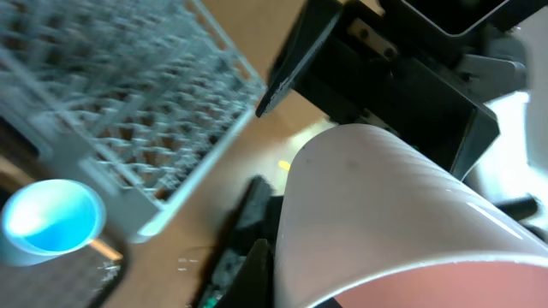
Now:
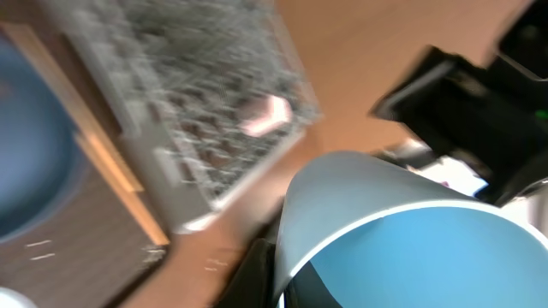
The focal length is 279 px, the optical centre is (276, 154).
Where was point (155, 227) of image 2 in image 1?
[103, 243]
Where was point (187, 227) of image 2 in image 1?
[142, 233]
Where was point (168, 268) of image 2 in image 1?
[130, 280]
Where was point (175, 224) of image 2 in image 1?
[126, 234]
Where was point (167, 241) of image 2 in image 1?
[120, 256]
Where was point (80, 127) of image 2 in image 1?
out of view
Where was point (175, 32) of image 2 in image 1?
[79, 32]
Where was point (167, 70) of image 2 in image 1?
[79, 76]
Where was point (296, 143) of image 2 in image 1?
[252, 121]
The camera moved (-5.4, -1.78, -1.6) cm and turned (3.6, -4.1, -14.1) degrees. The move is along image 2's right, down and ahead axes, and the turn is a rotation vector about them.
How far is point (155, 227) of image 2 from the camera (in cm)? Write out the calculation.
Match in image 1: (103, 243)
Lens distortion: small
Corrected for the turn = (103, 243) rotated by (-3.6, 4.1, 14.1) degrees = (109, 217)
Shift in x = 109 - 155 = -46 px
Pixels from centre = 109 - 276 = -167 px
Depth = (focal length × move right - pixels from centre × move ahead) / shift = (279 × (-5.4) - (-167) × (-1.6)) / (-46) = (-1506.6 - 267.2) / (-46) = -1773.8 / (-46) = 38.6 cm
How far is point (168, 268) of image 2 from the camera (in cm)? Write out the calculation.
Match in image 1: (130, 280)
Lens distortion: small
Corrected for the turn = (130, 280) rotated by (-3.6, 4.1, 14.1) degrees = (123, 259)
Shift in x = 123 - 168 = -45 px
Pixels from centre = 123 - 276 = -153 px
Depth = (focal length × move right - pixels from centre × move ahead) / shift = (279 × (-5.4) - (-153) × (-1.6)) / (-45) = (-1506.6 - 244.8) / (-45) = -1751.4 / (-45) = 38.9 cm
